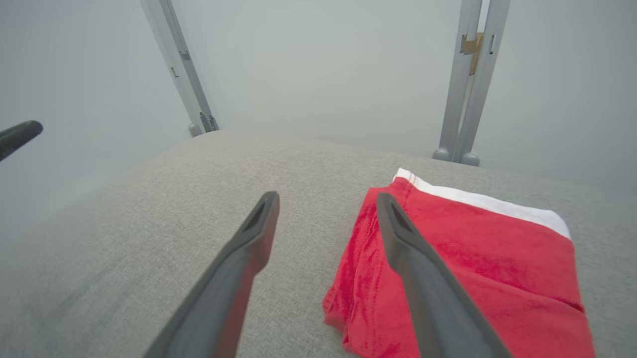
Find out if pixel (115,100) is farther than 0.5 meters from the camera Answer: Yep.
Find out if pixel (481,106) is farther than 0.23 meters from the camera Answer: Yep.
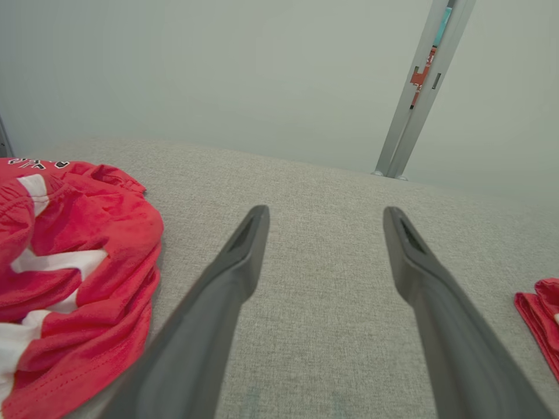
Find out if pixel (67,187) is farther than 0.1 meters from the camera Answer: Yep.
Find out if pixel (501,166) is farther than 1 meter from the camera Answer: Nope.
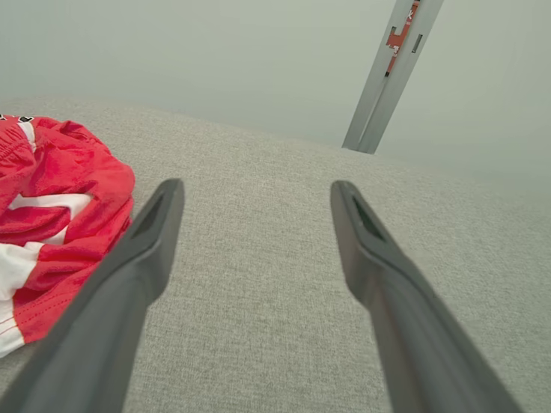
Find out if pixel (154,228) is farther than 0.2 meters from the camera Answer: Nope.
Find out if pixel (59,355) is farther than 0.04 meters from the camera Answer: Yep.
